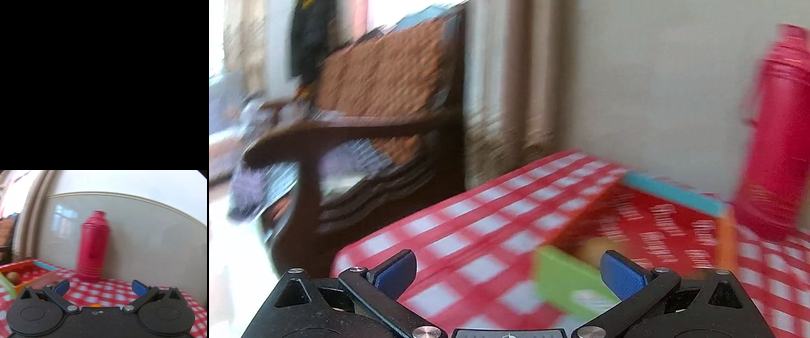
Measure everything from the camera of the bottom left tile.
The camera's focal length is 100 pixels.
[request] Not the length, the width: how wide is the tall red thermos @ (93,247)? Use cm.
[reply] 13.0
[request] Which has the lower depth value, the tall red thermos @ (93,247) or the tray @ (38,281)?
[reply] tray
[request] how far away is the tray @ (38,281) from the tall red thermos @ (93,247)
Use cm.
[reply] 26.4
